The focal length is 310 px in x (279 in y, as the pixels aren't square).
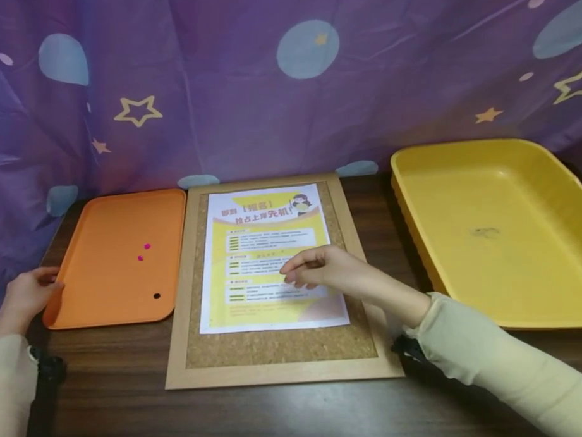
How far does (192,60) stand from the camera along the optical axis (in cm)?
37.8

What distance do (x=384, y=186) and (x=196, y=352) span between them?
456 millimetres

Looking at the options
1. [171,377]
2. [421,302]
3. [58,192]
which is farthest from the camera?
[58,192]

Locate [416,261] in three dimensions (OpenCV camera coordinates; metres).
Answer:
(0.193, 0.074, 0.514)

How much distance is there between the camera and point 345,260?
0.366 m

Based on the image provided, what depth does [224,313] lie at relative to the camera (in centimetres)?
44.3

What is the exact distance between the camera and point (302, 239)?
528 millimetres

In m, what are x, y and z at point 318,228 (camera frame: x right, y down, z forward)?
(0.045, 0.019, 0.541)

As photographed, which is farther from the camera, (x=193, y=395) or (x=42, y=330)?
(x=42, y=330)

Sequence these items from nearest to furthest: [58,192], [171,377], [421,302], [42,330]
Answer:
[421,302]
[171,377]
[42,330]
[58,192]

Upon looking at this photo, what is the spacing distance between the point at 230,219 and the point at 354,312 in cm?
27.2

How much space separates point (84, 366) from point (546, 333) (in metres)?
0.625

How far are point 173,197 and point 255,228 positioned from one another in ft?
0.642

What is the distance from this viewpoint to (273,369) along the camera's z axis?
39.3 cm

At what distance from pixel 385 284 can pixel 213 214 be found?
1.132ft

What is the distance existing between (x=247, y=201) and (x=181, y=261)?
17.8 centimetres

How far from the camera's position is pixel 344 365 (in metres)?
0.400

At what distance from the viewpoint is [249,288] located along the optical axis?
1.546 ft

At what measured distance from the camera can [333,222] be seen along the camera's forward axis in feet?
1.818

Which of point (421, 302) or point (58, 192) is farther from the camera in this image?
point (58, 192)

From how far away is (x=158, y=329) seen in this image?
0.444 metres

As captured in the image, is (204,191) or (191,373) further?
(204,191)

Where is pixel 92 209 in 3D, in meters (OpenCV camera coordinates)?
(-0.400, -0.020, 0.579)
